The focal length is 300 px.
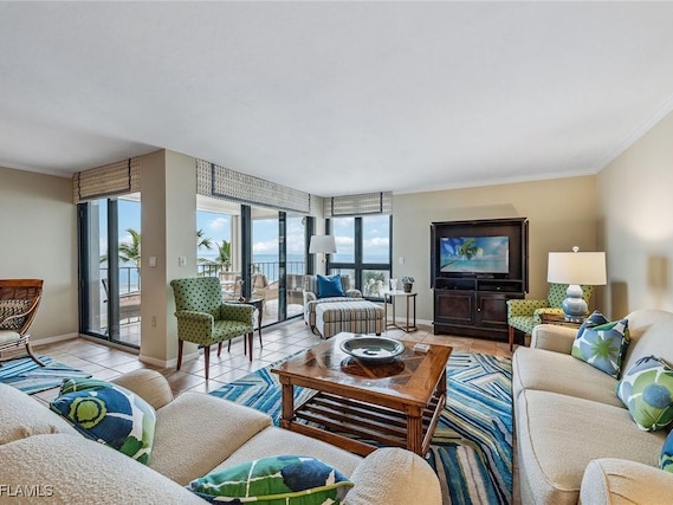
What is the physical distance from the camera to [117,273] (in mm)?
4354

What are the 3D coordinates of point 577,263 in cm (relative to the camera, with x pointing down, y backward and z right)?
(10, -276, 227)

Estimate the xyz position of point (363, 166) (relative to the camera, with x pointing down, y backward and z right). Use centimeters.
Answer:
(-110, -385, 35)

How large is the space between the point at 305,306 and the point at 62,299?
11.0ft

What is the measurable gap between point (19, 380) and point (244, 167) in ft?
10.0

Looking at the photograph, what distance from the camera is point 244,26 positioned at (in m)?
1.51

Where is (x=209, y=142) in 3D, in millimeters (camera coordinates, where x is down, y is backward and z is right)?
(-1094, -3091, -1248)

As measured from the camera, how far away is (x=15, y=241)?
13.0 feet

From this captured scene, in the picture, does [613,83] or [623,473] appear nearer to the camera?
[623,473]

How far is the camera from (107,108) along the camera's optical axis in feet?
7.86

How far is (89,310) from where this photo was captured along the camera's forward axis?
453cm

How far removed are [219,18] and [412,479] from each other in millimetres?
1982

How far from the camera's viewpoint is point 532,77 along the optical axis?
6.14 feet

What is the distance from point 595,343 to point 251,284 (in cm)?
399

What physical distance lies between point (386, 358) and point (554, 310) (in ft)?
8.05

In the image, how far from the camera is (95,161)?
3.81 metres

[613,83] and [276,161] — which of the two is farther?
[276,161]

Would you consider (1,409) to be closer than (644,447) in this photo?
Yes

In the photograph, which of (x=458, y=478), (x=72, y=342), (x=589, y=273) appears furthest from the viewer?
(x=72, y=342)

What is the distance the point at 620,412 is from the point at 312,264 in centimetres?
480

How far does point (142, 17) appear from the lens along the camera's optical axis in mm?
1468

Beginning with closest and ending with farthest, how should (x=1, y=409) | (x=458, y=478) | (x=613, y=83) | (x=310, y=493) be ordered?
(x=310, y=493) < (x=1, y=409) < (x=458, y=478) < (x=613, y=83)

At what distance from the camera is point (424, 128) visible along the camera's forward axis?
2.66 metres
